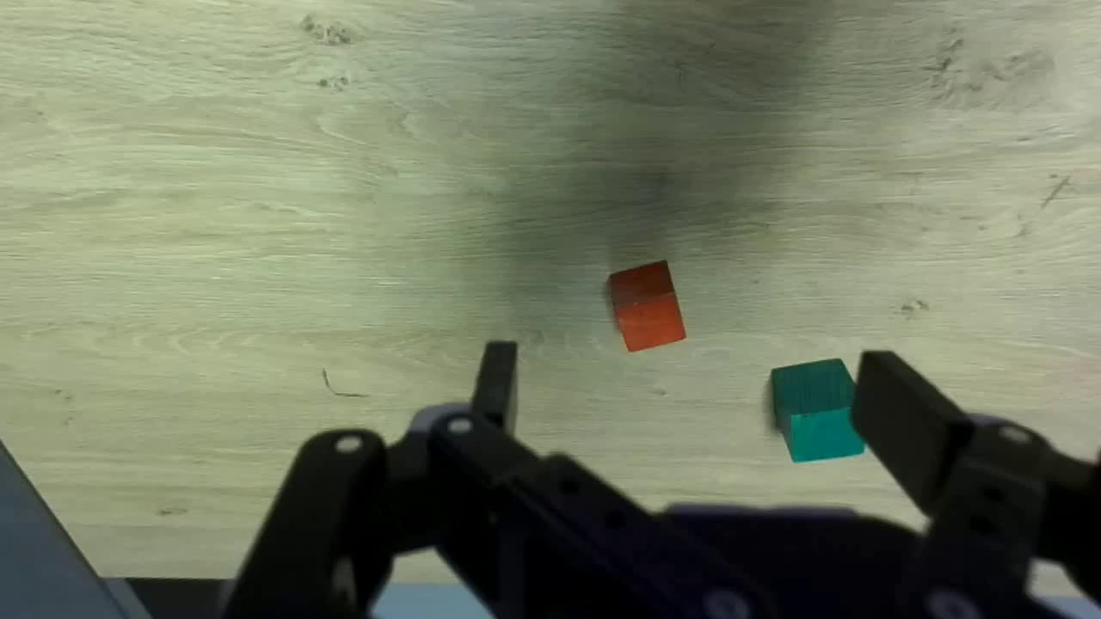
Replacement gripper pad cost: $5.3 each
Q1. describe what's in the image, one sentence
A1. A black gripper is over a light wood-look surface with a small red block and a teal block on it.

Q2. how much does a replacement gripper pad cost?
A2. A replacement gripper pad costs $5.3.

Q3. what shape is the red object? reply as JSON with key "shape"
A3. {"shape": "cube"}

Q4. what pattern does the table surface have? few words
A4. light wood grain

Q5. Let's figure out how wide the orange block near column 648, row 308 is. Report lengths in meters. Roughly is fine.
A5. 0.04

